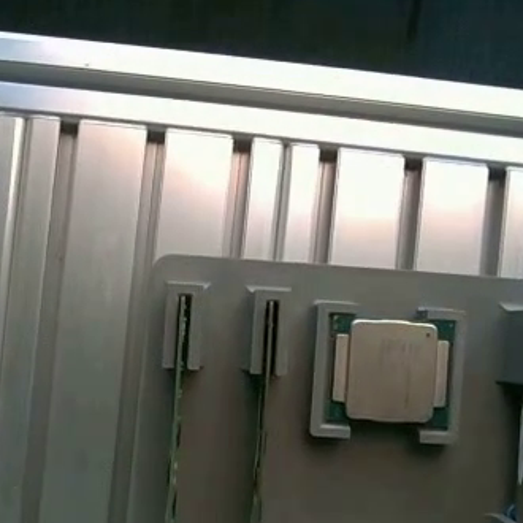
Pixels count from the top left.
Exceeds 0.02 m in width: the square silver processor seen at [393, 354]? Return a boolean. True
